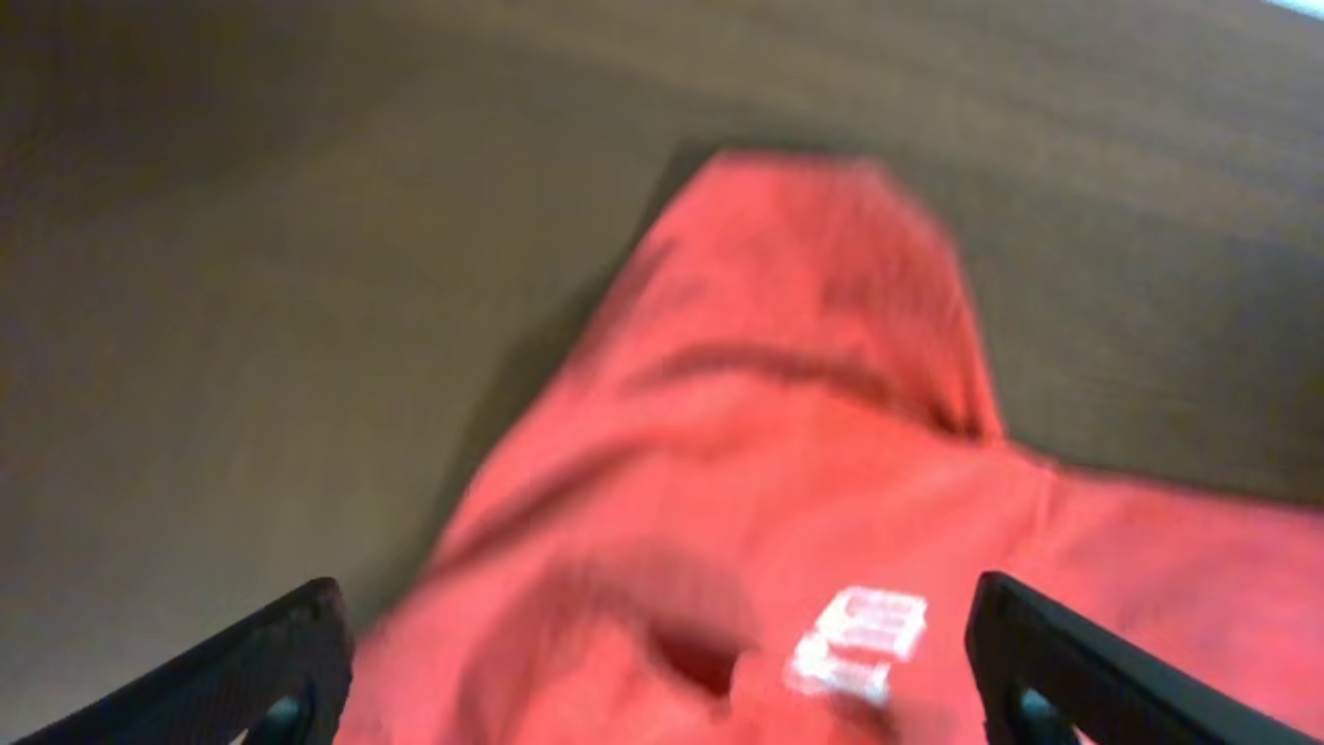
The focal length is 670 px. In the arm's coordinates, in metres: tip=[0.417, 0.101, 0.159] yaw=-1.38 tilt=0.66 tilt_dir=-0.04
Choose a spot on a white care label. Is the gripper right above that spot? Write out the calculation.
White care label: pixel (865, 632)
Where the gripper would land: (583, 537)
Gap right in the image: about 0.117 m
Gap up in the image: about -0.039 m
Image right, in the arm's axes = (cos(yaw), sin(yaw)) = (cos(-1.38), sin(-1.38)) = (0.190, -0.982)
Image up, in the arm's axes = (-sin(yaw), cos(yaw)) = (0.982, 0.190)
Move = gap right * image right + gap up * image up = 0.117 * (0.190, -0.982) + (-0.039) * (0.982, 0.190) = (-0.016, -0.122) m
Target = tip + move = (0.417, 0.101) + (-0.016, -0.122) = (0.401, -0.021) m
Distance to move = sqrt((-0.016)^2 + (-0.122)^2) = 0.123 m
Lined up (within 0.02 m)? 0.123 >= 0.02, so no
